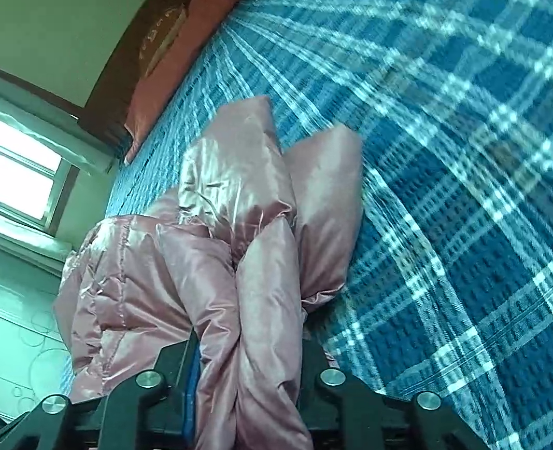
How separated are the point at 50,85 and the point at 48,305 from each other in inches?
64.99

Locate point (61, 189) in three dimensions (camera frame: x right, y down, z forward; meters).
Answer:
(-1.513, -0.274, 1.889)

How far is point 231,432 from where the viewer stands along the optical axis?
7.4 cm

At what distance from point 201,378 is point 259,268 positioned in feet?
0.131

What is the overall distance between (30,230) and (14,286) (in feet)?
1.561

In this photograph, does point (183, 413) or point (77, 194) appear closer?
point (183, 413)

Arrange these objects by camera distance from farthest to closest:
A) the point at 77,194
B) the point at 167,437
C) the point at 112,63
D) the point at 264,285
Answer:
the point at 77,194
the point at 112,63
the point at 264,285
the point at 167,437

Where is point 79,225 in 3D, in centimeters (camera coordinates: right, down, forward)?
(-146.9, -1.2, 206.0)

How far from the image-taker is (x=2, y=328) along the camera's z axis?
1.535 metres

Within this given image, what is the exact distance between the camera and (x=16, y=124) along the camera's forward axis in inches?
52.89

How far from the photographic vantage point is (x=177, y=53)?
3.693 feet

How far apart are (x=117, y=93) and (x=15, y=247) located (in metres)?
1.500

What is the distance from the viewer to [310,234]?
0.127 m

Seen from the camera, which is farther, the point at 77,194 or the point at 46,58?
the point at 77,194

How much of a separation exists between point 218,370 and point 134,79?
1.821 m

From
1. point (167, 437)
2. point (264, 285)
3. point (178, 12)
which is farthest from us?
point (178, 12)

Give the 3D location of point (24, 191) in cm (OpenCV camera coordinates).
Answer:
(-193.5, -28.9, 189.8)

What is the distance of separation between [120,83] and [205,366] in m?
1.857

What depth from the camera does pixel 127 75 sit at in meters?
1.491

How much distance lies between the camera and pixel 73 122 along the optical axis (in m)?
1.592

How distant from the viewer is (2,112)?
1258 mm

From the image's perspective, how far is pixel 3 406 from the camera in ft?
3.858

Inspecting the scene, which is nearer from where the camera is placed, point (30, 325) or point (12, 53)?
point (12, 53)
